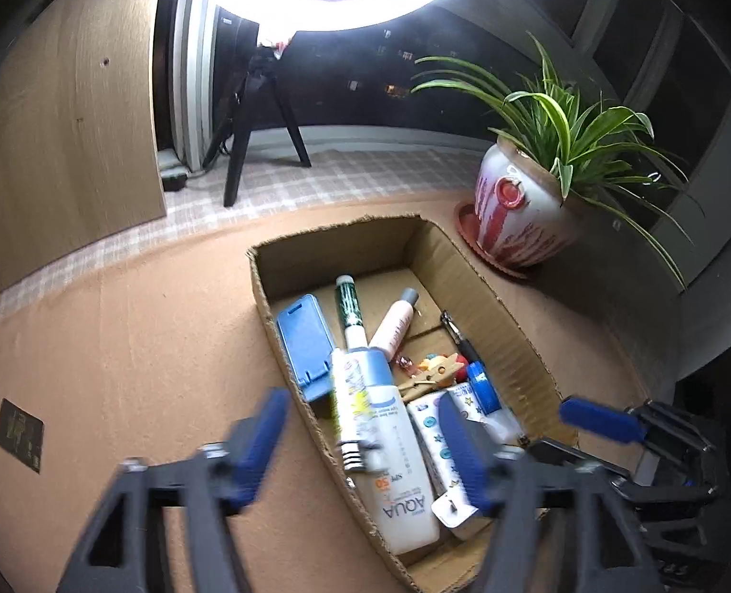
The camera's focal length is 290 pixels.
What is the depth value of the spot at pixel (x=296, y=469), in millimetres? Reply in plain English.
The distance between the lens and the spot at pixel (x=296, y=469) is 172 mm.
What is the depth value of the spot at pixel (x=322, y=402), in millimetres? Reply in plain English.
The distance between the lens and the spot at pixel (x=322, y=402) is 201 mm.
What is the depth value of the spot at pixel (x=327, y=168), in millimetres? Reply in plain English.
The distance between the lens and the spot at pixel (x=327, y=168) is 409 mm.
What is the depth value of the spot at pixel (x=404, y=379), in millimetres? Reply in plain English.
The distance between the lens and the spot at pixel (x=404, y=379) is 228 mm.
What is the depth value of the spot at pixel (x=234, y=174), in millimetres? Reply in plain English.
The distance between the lens and the spot at pixel (x=234, y=174) is 297 mm.
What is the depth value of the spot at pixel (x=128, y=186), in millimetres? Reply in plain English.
The distance between the lens and the spot at pixel (x=128, y=186) is 229 mm.
